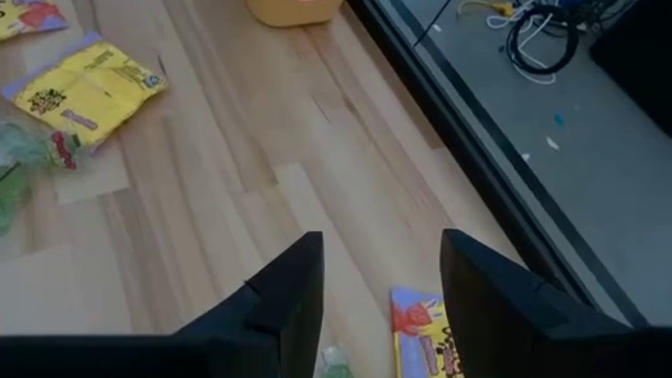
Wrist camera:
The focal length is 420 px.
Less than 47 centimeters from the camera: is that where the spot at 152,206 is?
yes
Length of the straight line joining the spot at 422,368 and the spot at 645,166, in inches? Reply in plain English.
Straight-line distance, the spot at 422,368 to the spot at 645,166: 78.5 inches.
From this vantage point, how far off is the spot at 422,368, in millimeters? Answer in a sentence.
The spot at 422,368 appears at a camera distance of 261 millimeters.
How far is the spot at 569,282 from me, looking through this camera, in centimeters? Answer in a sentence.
From the viewpoint of this photo, the spot at 569,282 is 31.2 centimeters away.
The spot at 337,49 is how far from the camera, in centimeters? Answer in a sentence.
In this image, the depth of the spot at 337,49 is roughly 39.3 centimeters.
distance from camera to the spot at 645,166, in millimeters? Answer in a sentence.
The spot at 645,166 is at a depth of 1776 millimeters.
